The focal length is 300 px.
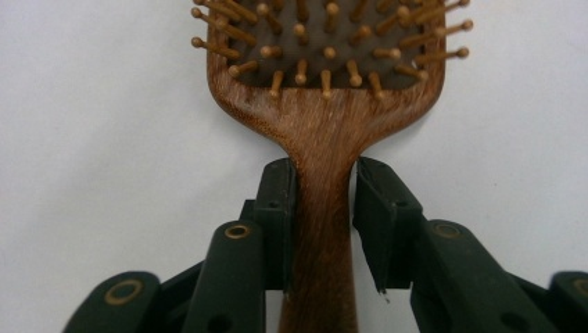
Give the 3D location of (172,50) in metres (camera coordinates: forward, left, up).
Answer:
(0.120, 0.049, 0.046)

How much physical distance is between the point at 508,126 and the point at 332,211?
0.261ft

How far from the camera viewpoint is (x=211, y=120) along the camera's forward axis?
0.12m

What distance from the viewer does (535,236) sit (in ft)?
0.35

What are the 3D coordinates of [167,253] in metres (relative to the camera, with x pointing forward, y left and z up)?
(0.110, 0.047, -0.032)

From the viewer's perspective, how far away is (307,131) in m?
0.09

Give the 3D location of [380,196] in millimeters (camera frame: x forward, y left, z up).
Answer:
(75, -22, -7)

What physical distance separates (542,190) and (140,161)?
0.491 ft

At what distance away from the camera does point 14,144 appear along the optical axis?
0.383 ft

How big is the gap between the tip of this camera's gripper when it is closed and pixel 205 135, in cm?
4.8

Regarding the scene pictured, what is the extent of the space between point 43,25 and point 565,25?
208 mm

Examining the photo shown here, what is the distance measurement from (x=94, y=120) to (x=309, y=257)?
9.9cm

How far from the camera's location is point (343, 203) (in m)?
0.09

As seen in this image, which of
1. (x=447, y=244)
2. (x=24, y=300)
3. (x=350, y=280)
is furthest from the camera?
(x=24, y=300)

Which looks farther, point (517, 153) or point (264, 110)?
point (517, 153)

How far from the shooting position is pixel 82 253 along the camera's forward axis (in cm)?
11.1

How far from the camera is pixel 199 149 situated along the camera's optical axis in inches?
4.50

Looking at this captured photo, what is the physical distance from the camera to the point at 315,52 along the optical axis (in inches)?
3.29

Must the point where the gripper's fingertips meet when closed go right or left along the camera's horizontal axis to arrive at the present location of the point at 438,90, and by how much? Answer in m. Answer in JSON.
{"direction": "right", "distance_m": 0.033}

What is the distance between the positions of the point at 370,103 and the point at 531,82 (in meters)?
0.07

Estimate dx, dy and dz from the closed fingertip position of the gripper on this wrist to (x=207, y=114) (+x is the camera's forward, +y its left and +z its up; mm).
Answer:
(2, 43, 28)

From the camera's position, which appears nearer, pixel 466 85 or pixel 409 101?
pixel 409 101

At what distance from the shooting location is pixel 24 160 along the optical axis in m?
0.12

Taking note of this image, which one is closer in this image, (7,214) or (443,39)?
(443,39)

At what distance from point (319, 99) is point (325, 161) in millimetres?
18

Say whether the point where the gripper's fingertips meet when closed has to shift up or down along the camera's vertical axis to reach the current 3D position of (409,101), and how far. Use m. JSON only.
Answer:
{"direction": "up", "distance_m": 0.026}

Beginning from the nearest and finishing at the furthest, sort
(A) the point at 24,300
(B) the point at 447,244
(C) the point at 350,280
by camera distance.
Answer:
1. (B) the point at 447,244
2. (C) the point at 350,280
3. (A) the point at 24,300
